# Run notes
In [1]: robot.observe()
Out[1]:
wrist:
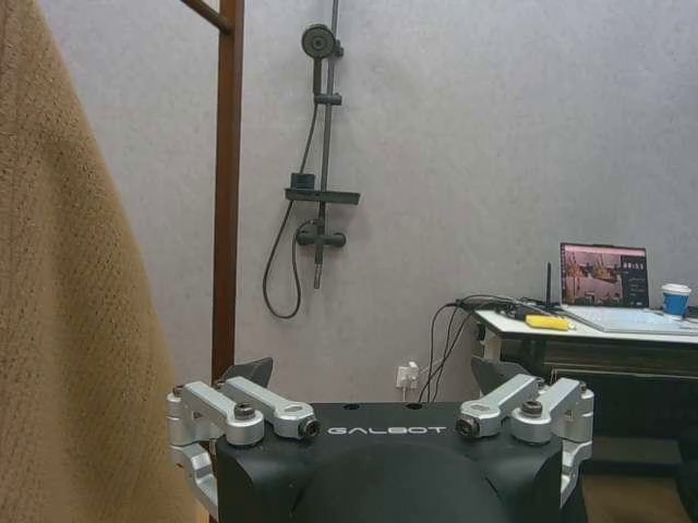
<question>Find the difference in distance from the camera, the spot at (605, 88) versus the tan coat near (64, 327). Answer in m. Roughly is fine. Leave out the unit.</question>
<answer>1.4</answer>
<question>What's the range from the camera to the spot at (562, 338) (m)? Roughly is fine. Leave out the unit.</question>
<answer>1.2</answer>
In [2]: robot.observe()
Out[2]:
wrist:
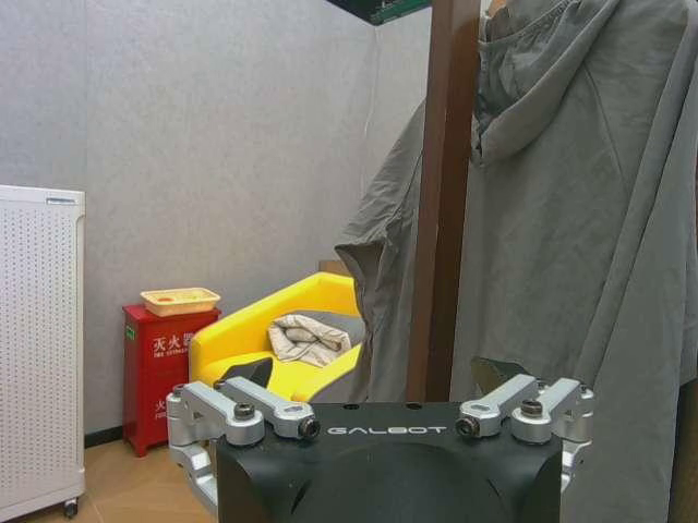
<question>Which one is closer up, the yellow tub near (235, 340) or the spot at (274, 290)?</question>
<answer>yellow tub near (235, 340)</answer>
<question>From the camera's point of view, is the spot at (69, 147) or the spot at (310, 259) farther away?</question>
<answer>spot at (310, 259)</answer>
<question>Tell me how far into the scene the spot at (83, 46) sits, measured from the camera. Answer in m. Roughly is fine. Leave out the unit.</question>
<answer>1.6</answer>
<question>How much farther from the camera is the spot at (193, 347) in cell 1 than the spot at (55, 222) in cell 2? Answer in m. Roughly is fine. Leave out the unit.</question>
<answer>0.5</answer>
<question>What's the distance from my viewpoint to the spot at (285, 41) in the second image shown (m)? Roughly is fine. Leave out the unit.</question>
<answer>2.2</answer>
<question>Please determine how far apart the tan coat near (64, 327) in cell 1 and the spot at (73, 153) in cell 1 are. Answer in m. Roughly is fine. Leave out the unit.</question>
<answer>0.1</answer>
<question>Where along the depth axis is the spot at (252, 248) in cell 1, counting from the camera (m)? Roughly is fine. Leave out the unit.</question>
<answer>1.7</answer>
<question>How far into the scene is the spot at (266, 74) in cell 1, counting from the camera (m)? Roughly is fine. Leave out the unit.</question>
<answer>1.7</answer>
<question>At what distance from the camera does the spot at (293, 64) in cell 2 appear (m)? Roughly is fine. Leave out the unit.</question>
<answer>2.2</answer>
